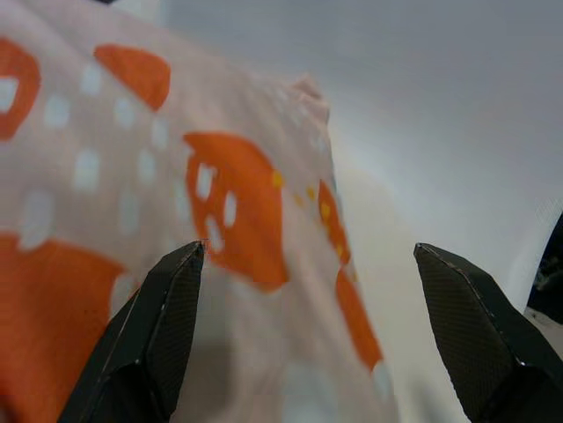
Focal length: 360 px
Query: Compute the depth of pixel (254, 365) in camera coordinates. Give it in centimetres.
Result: About 12.9cm from the camera.
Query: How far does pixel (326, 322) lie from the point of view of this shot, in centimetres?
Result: It's roughly 16.2cm from the lens.
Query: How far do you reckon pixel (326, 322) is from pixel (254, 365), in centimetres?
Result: Roughly 4.5cm.
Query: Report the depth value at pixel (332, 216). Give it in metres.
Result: 0.227m or so.
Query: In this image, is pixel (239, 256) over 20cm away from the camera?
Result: no
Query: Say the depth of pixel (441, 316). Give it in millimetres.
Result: Pixel (441, 316) sits about 97mm away.
